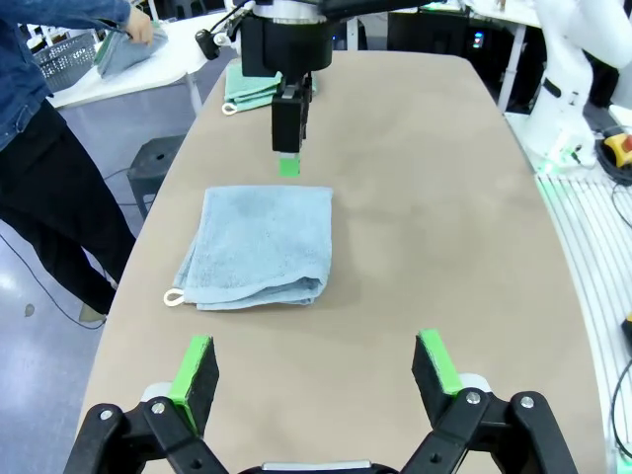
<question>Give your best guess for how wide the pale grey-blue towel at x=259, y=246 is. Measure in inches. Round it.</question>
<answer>Edge to edge, the pale grey-blue towel at x=259, y=246 spans 7 inches.</answer>
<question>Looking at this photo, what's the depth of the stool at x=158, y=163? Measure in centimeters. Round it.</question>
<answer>The stool at x=158, y=163 appears at a camera distance of 132 centimeters.</answer>
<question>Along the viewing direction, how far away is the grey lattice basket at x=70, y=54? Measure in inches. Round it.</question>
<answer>The estimated depth of the grey lattice basket at x=70, y=54 from the camera is 35 inches.</answer>
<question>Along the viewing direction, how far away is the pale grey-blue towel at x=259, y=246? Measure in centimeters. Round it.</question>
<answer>The pale grey-blue towel at x=259, y=246 sits 45 centimeters from the camera.</answer>
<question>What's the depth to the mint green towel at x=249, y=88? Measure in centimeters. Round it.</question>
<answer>Along the camera's viewing axis, the mint green towel at x=249, y=88 is 66 centimeters out.</answer>
